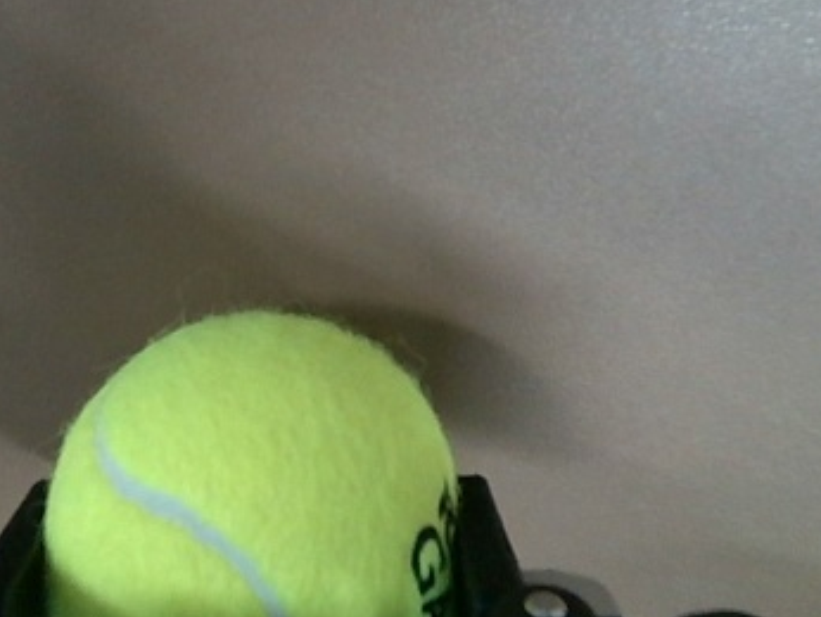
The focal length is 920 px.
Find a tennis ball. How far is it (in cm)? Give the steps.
Location: (255, 490)
Opposite edges: (43, 530), (452, 530)
Apparent size = 452 - 43 = 409 px
Actual size ≈ 5.7 cm
Depth = focal length · actual size / apparent size = 920 · 5.7 / 409 = 12.8 cm
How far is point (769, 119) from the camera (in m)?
0.148
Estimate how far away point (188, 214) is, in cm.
16.1
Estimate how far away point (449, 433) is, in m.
0.174
